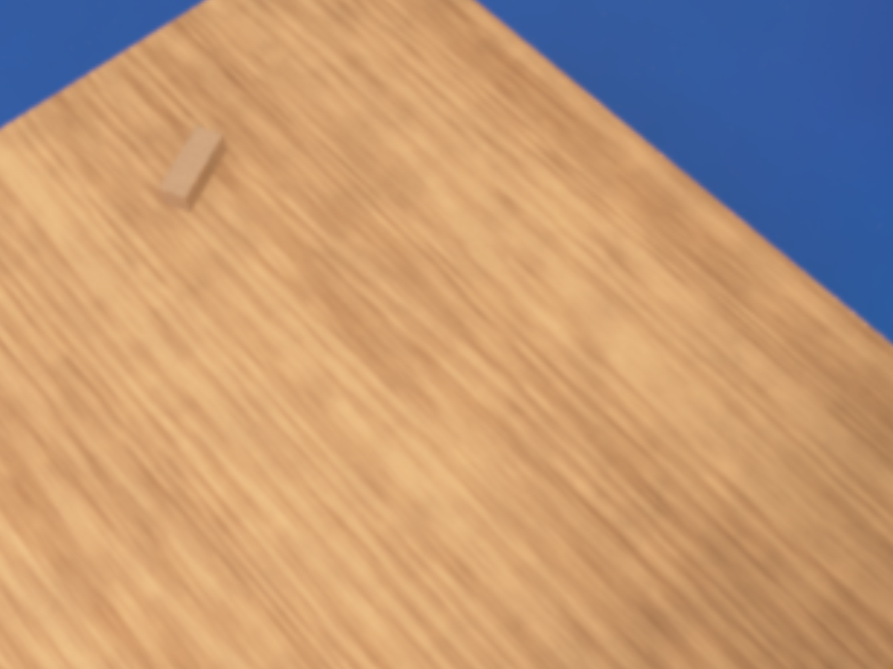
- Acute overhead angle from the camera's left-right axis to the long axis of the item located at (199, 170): 69°
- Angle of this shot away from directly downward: 25°
